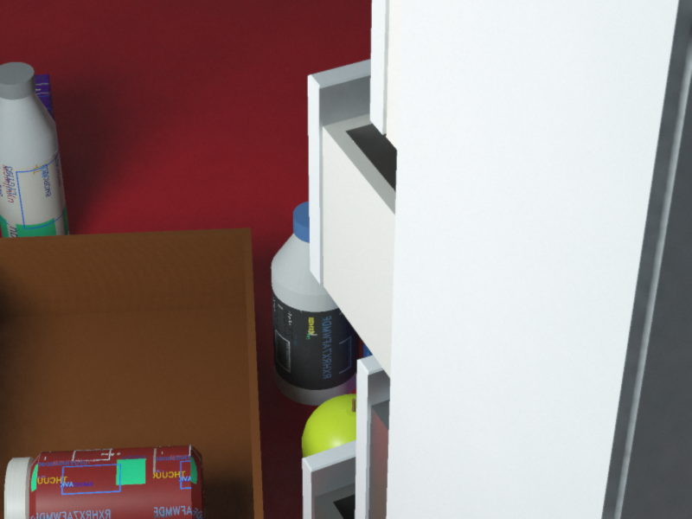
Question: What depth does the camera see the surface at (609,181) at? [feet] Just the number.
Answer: 1.8

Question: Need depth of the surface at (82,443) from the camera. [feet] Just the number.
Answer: 3.9

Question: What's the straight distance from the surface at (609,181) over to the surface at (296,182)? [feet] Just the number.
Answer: 2.9

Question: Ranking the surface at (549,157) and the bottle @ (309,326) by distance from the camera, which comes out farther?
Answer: bottle @ (309,326)

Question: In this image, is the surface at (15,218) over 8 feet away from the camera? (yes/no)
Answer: No

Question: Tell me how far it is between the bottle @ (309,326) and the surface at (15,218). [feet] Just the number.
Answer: 0.9

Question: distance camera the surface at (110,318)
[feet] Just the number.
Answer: 4.2

